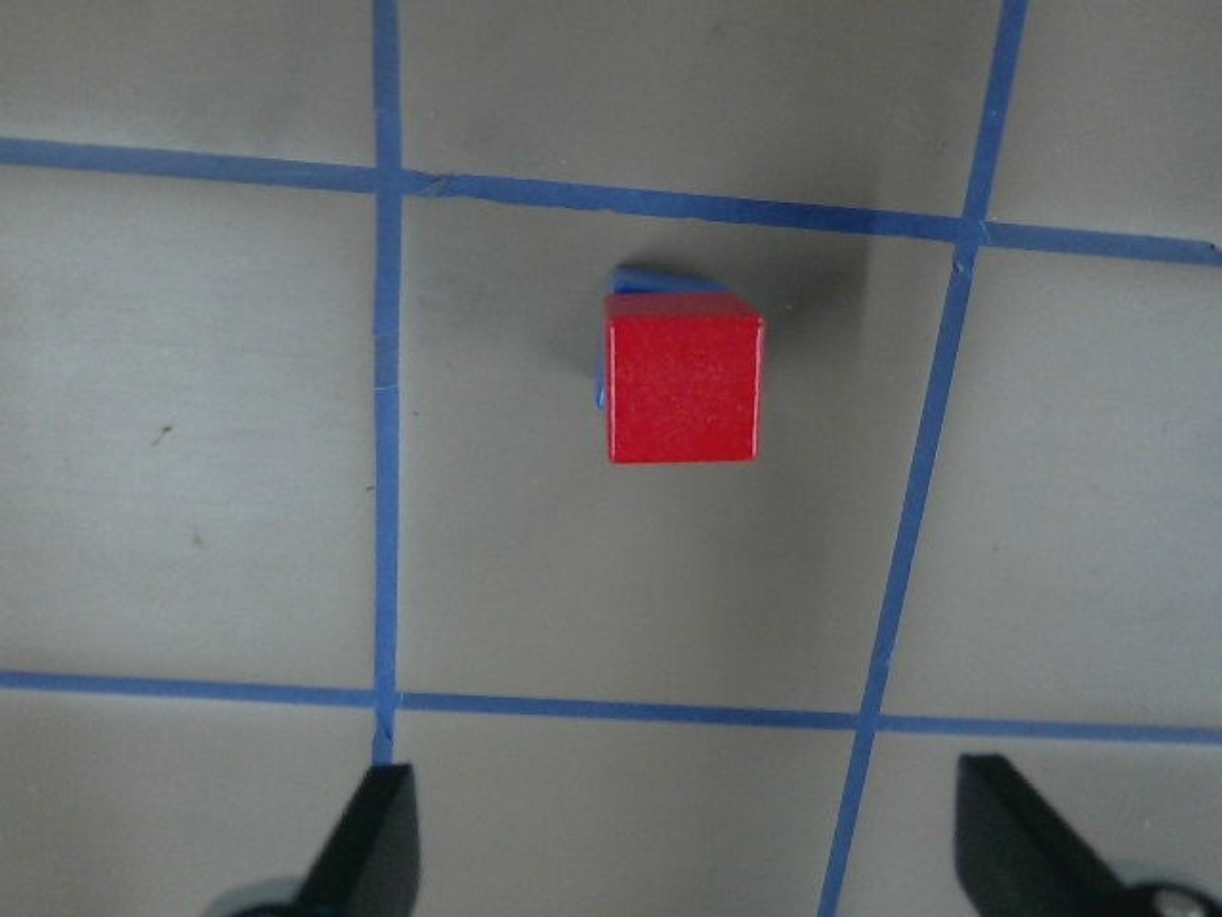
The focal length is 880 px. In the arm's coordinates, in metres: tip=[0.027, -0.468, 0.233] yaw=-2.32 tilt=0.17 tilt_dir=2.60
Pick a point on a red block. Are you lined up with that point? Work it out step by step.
Red block: pixel (684, 352)
Where the gripper would land: (624, 451)
Gap right in the picture ≈ 0.015 m
Gap up in the picture ≈ 0.059 m
Picture right, in the arm's axes = (cos(yaw), sin(yaw)) = (cos(-2.32), sin(-2.32)) = (-0.681, -0.732)
Picture up, in the arm's axes = (-sin(yaw), cos(yaw)) = (0.732, -0.681)
Move = gap right · picture right + gap up · picture up = 0.015 · (-0.681, -0.732) + 0.059 · (0.732, -0.681) = (0.033, -0.051) m
Target = tip + move = (0.027, -0.468) + (0.033, -0.051) = (0.060, -0.519) m
Length of the move = √(0.033² + (-0.051)²) = 0.061 m
Lined up (within 0.02 m)? 0.061 ≥ 0.02, so no
